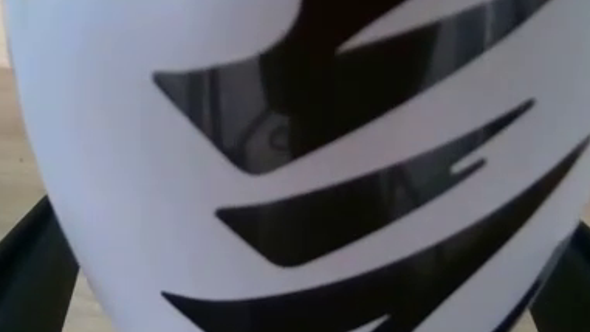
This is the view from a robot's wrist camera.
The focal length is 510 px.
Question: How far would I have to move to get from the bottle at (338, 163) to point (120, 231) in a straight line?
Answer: 1.1 inches

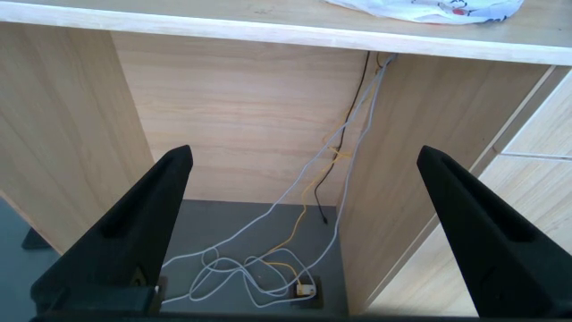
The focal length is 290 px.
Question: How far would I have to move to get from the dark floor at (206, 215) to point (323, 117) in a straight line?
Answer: 25.0 inches

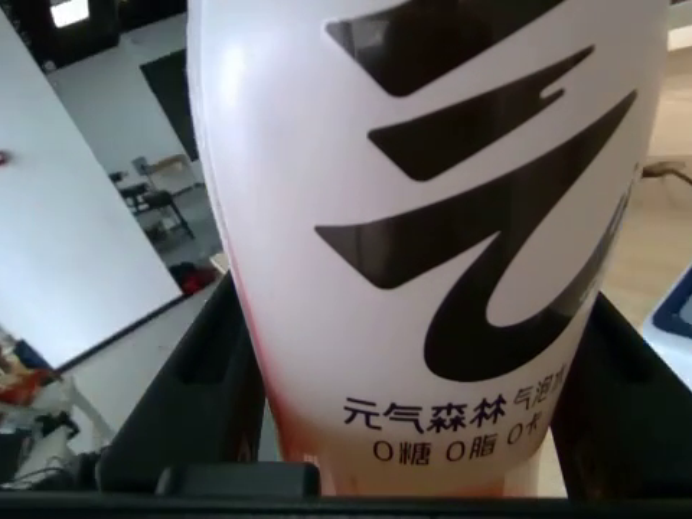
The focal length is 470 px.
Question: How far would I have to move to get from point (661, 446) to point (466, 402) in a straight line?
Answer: 1.2 inches

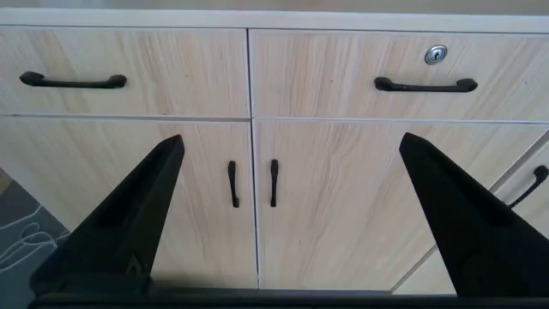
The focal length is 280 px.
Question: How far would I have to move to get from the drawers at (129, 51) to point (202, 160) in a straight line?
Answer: 8.6 inches

